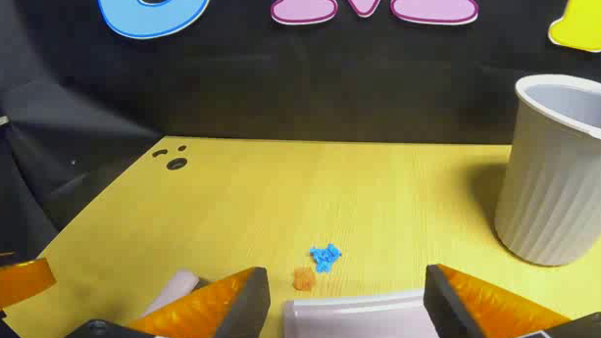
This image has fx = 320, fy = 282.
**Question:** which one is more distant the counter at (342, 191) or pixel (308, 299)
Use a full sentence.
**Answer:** When the counter at (342, 191) and pixel (308, 299) are compared by camera distance, the farther is the counter at (342, 191).

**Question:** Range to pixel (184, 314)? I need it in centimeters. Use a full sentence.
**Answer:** From the lens, pixel (184, 314) is about 10.9 cm away.

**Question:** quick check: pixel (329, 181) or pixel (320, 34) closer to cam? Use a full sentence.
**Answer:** Depth-wise, of pixel (329, 181) and pixel (320, 34), the nearer is pixel (320, 34).

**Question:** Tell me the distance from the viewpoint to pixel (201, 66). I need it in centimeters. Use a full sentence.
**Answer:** The distance between the lens and pixel (201, 66) is 60.2 cm.

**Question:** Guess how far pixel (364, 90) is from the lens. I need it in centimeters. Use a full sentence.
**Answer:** The camera's distance to pixel (364, 90) comes out to 58.2 cm.

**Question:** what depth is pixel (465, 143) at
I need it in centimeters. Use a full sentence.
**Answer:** The camera's distance to pixel (465, 143) comes out to 63.0 cm.

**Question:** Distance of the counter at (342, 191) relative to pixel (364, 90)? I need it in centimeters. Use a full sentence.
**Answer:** The Euclidean distance from pixel (364, 90) to the counter at (342, 191) measures 22.6 cm.

